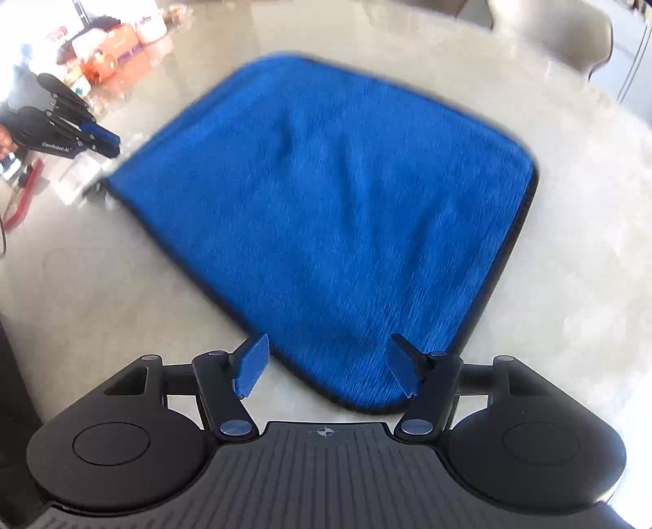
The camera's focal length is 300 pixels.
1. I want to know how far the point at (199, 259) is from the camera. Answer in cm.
23.1 cm
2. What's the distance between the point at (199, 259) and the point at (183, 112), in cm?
23.7 cm
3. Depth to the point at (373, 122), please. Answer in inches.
10.9 in
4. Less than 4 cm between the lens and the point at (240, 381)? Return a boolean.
False
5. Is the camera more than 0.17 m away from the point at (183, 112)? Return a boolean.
True
